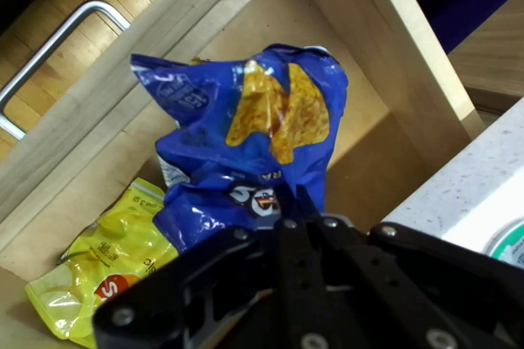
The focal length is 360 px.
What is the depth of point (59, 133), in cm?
17.8
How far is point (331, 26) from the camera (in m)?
0.279
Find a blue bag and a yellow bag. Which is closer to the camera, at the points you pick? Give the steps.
Blue bag: pixel (213, 130), depth ~ 13.6 cm
Yellow bag: pixel (120, 252), depth ~ 28.2 cm
Comparison: 13.6 < 28.2
Answer: blue bag
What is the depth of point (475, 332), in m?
0.083
